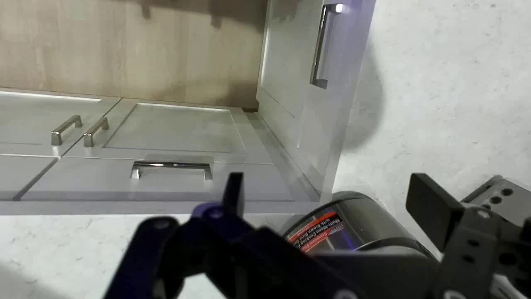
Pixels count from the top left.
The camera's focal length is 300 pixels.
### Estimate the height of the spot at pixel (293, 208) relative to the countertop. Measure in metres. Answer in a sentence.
Relative to the countertop, the height of the spot at pixel (293, 208) is 0.000 metres.

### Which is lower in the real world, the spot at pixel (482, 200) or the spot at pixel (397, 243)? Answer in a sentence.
The one that's lower is the spot at pixel (482, 200).

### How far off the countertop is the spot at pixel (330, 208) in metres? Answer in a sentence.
Measured up from the countertop, the spot at pixel (330, 208) is at 0.051 metres.

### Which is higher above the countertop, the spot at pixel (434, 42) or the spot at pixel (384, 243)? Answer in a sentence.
Of the spot at pixel (434, 42) and the spot at pixel (384, 243), the spot at pixel (384, 243) is higher.

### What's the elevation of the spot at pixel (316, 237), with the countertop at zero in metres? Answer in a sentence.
The spot at pixel (316, 237) is 0.085 metres above the countertop.

